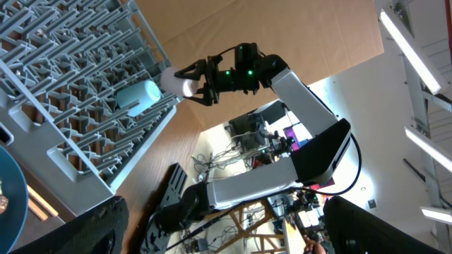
[request] Sideways move to line up with the blue plate near column 13, row 216, please.
[reply] Left 10.5 in.
[request] How far ahead, along the approach direction, is the blue plate near column 13, row 216 from the gripper fingers?
[reply] Roughly 5.3 in.
[request] camera image wise should i go up or down to be aiming at the blue plate near column 13, row 216
[reply] Down.
